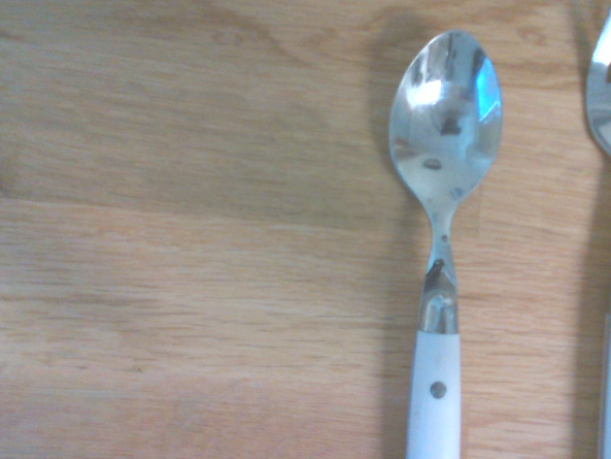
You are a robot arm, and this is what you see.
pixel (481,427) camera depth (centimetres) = 19.9
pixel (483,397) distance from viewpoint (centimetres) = 19.9
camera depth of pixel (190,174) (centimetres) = 19.9
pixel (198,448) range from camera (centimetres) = 19.6
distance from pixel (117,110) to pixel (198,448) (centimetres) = 10.9
